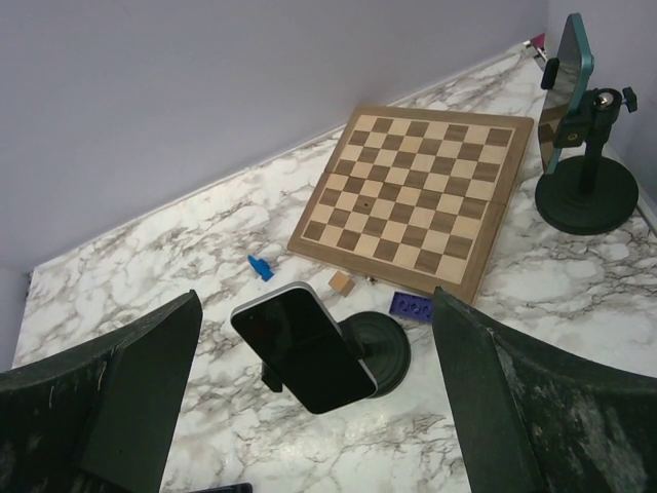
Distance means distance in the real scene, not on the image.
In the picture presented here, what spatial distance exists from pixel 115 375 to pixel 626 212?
562mm

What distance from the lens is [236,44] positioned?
575 mm

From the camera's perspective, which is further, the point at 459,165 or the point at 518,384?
the point at 459,165

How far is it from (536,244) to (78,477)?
0.537 m

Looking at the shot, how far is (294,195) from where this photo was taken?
27.73 inches

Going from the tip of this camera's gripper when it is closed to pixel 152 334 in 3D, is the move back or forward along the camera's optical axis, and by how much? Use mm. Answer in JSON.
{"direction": "back", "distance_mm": 40}

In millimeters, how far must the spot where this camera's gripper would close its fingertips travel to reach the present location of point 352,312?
429

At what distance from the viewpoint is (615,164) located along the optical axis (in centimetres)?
49.9

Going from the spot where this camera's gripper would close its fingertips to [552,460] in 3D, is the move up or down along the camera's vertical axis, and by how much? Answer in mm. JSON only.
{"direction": "down", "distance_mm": 17}

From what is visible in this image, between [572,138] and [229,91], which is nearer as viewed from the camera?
[572,138]

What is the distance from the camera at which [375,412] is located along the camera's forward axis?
0.503 metres

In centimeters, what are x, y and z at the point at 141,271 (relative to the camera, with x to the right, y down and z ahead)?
(-36.7, 4.4, 77.4)

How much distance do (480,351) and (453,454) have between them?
1.382ft

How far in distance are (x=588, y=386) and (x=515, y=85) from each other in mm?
673

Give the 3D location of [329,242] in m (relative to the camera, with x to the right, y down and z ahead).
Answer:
(-0.003, -0.009, 0.605)

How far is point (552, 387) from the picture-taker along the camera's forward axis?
6.7 centimetres

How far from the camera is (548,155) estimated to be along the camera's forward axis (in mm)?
414

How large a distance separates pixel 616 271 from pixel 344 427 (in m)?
0.376

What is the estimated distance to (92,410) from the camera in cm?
8.3

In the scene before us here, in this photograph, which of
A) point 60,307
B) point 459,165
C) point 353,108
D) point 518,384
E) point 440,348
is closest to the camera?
point 518,384

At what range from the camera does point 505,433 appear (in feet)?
0.281

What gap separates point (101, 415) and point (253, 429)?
51.9 cm

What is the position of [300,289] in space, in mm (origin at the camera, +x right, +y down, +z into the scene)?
(-23, 30, 298)

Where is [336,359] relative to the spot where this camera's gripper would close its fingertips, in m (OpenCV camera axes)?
(0.010, 0.074, 0.191)

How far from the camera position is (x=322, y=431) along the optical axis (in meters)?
0.518

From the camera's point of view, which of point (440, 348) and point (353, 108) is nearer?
point (440, 348)

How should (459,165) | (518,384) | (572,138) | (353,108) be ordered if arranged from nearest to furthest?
(518,384) < (572,138) < (459,165) < (353,108)
